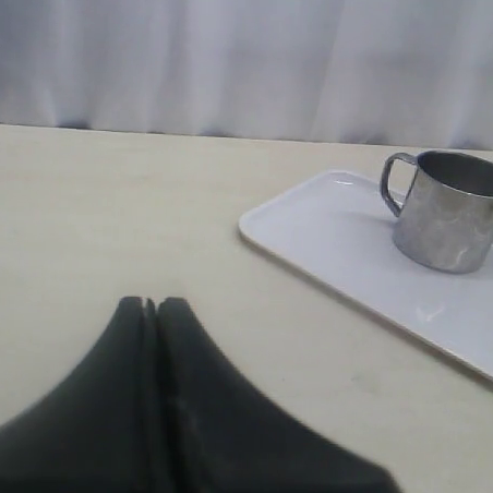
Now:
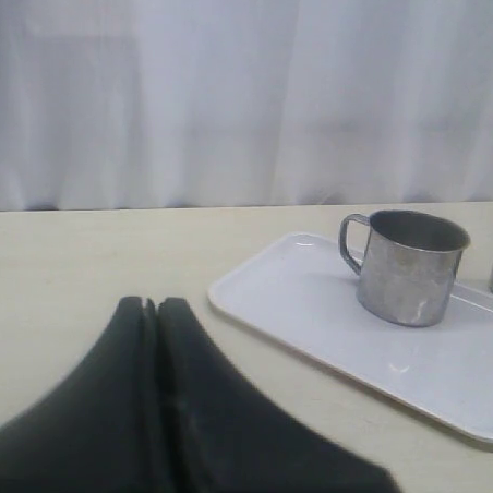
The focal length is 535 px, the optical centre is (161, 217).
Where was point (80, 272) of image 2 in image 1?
[110, 192]
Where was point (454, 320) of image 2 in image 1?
[492, 269]
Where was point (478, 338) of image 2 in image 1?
out of view
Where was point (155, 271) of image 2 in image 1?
[186, 197]
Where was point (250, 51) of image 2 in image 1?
out of view
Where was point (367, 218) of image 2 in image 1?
[414, 158]
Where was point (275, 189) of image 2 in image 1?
[316, 123]
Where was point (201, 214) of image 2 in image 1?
[236, 144]
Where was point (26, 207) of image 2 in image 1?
[59, 124]
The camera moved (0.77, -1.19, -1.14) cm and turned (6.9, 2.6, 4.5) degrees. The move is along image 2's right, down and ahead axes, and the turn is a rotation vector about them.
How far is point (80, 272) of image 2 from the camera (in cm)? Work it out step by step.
In image 1: (110, 192)
Lens distortion: small
Without the rotation = (110, 192) rotated by (-6.9, -2.6, -4.5) degrees = (86, 262)
Shift in y = 262 − 272 = -10 px
Pixels from centre = 262 − 217 = 45 px
Depth = (focal length × move down − pixels from centre × move ahead) / shift = (535 × (-1.19) − 45 × (-1.14)) / (-10) = (-636.65 − (-51.3)) / (-10) = -585.35 / (-10) = 58.5 cm
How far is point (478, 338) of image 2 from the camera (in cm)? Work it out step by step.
In image 1: out of view, so can't triangulate
Estimated depth ≈ 47.5 cm
